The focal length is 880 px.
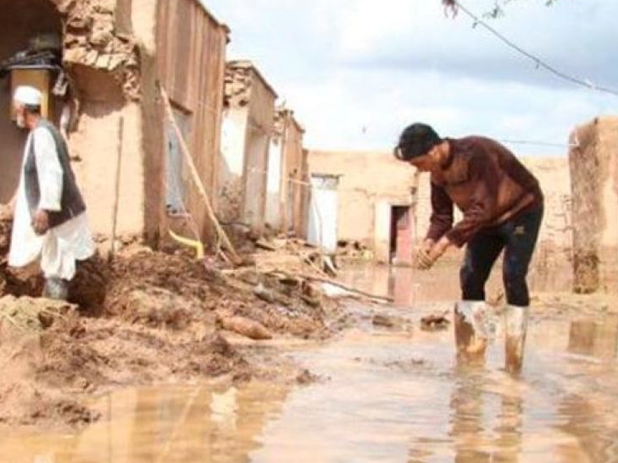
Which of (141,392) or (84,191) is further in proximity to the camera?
(84,191)

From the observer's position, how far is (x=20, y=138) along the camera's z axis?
9.19 m

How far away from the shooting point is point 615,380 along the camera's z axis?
5.01 metres

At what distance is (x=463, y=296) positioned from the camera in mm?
5630

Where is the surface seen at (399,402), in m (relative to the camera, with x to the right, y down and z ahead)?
(0.41, 0.78, 4.03)

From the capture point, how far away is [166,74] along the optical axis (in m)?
9.79

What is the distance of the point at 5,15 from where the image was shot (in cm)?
913

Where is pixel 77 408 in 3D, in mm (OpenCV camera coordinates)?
(-883, 676, 3319)

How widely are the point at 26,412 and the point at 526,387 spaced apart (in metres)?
2.62

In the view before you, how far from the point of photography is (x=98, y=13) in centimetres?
833

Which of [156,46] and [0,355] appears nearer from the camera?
[0,355]

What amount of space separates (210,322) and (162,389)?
204cm

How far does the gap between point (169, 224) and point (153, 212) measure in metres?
1.61

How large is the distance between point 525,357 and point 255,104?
11901 millimetres

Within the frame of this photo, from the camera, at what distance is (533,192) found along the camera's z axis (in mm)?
5236

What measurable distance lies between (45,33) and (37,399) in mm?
6491

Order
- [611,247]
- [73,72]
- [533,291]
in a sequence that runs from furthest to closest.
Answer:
[533,291], [611,247], [73,72]

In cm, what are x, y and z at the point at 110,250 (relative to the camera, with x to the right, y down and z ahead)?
(-184, 17, 812)

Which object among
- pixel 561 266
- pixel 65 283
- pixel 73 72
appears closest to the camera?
pixel 65 283

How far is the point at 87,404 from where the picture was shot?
361 cm

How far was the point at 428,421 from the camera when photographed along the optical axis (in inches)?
144

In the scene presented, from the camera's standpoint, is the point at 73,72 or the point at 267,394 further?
the point at 73,72

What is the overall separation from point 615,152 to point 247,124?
7356mm
